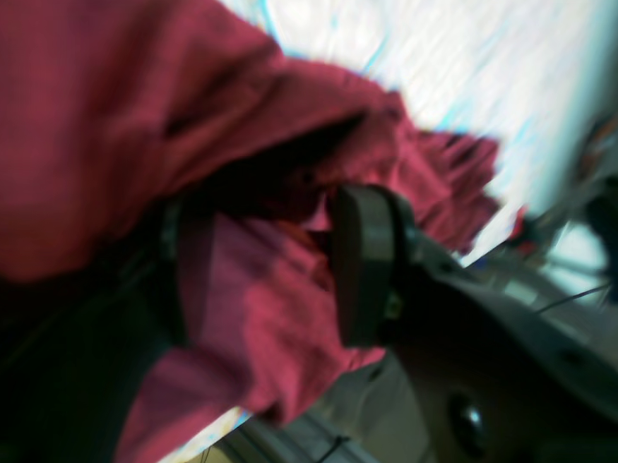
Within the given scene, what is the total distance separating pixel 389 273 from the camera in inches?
3.48

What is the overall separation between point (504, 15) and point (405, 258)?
0.35 metres

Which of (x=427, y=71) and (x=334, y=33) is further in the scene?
(x=427, y=71)

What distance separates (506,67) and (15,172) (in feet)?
1.42

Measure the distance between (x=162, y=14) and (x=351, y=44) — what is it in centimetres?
10.7

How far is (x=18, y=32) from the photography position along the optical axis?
84mm

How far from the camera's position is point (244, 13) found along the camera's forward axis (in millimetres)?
135

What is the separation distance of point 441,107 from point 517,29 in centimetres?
16.1

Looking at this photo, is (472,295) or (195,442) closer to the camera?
(472,295)

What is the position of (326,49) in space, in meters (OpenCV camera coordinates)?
(0.008, -0.083, 0.176)

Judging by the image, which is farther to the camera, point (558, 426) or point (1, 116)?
point (1, 116)

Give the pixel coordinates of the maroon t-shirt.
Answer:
(39, 137)

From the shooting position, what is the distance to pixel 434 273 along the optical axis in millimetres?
82

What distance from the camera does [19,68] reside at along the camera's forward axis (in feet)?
0.28

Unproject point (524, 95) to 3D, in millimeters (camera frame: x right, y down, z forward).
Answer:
(261, -165, 482)

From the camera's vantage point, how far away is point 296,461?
1.000 ft

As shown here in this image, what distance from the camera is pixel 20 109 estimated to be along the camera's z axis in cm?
8.7

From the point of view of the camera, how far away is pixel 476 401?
71mm

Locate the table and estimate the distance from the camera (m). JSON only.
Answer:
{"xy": [462, 52], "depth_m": 0.298}
